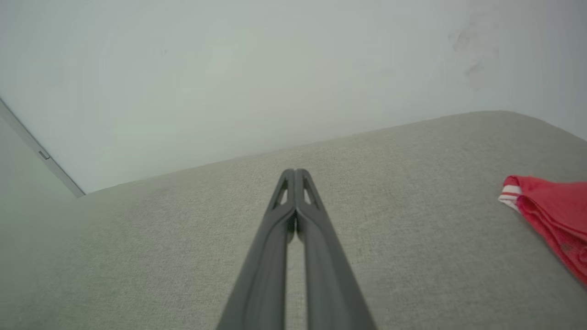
point (x=364, y=182) camera distance (mm): 302
point (x=489, y=250) camera distance (mm): 189
point (x=268, y=75) camera distance (mm): 590
point (x=512, y=197) camera distance (mm): 218
point (x=149, y=145) camera distance (mm): 739
point (x=450, y=278) camera distance (mm): 179
point (x=450, y=278) distance from point (x=131, y=64) (mm): 804
distance from camera to point (x=131, y=64) (mm): 607
